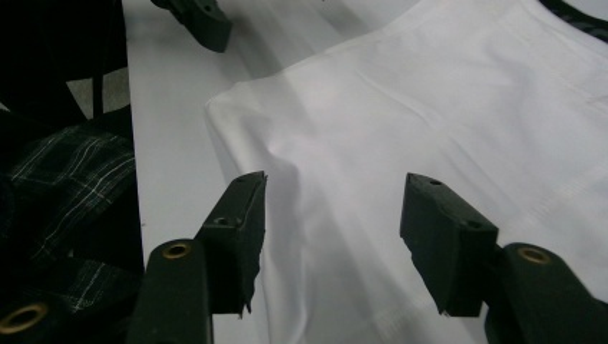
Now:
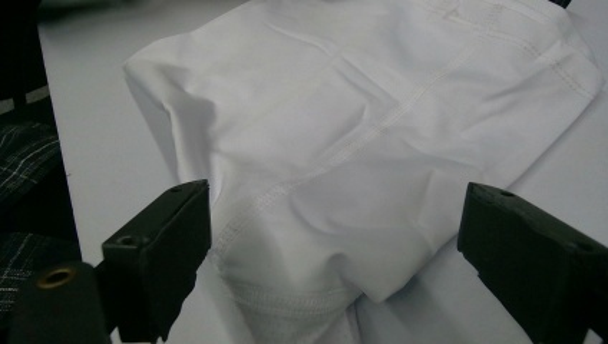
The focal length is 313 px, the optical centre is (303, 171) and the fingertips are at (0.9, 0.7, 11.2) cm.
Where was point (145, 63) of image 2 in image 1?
[228, 109]
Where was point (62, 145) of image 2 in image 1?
[139, 186]
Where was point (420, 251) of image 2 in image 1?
out of view
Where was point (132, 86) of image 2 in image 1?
[212, 130]
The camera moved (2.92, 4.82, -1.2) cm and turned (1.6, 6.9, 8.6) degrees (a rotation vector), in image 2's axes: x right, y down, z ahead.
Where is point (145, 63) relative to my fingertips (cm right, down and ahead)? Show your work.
Same point in image 1: (228, 109)
Lens distortion: small
Corrected for the turn = (228, 109) rotated by (-1.6, -6.9, -8.6) degrees = (179, 131)
Parallax in y = 131 - 63 = 68 px
Pixels from centre = 131 - 171 = -40 px
Depth = (focal length · move down - pixels from centre · move ahead) / parallax = (313 · 4.82 - (-40) · (-1.2)) / 68 = (1508.66 - 48) / 68 = 1460.66 / 68 = 21.5 cm
Right of the camera ≈ -11.0 cm
Down from the camera ≈ -7.5 cm
Offset = (right, down, depth) - fingertips = (-11.0, -7.5, 21.5) - (0.9, 0.7, 11.2) = (-11.9, -8.2, 10.3) cm
Between the fingers? no
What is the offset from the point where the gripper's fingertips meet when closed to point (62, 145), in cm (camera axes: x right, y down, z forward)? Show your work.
Same point in image 1: (139, 186)
Lens distortion: small
Corrected for the turn = (139, 186) rotated by (-1.6, -6.9, -8.6) degrees = (92, 225)
Parallax in y = 225 - 145 = 80 px
Pixels from centre = 225 - 171 = 54 px
Depth = (focal length · move down - pixels from centre · move ahead) / parallax = (313 · 4.82 - 54 · (-1.2)) / 80 = (1508.66 - (-64.8)) / 80 = 1573.46 / 80 = 19.7 cm
Right of the camera ≈ -15.4 cm
Down from the camera ≈ -1.7 cm
Offset = (right, down, depth) - fingertips = (-15.4, -1.7, 19.7) - (0.9, 0.7, 11.2) = (-16.3, -2.4, 8.5) cm
Between the fingers? no
